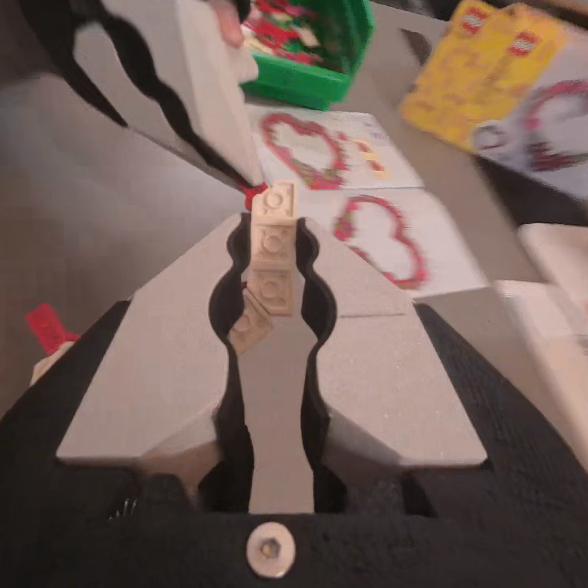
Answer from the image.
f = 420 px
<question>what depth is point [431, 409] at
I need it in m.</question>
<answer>0.074 m</answer>
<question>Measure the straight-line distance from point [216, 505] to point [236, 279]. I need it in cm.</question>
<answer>16.5 cm</answer>
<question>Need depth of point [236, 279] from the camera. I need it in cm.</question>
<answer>10.7 cm</answer>
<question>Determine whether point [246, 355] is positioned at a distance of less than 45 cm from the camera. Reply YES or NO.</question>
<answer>YES</answer>
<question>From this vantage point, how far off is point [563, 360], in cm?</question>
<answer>35.4 cm</answer>
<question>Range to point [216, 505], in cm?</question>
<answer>22.5 cm</answer>
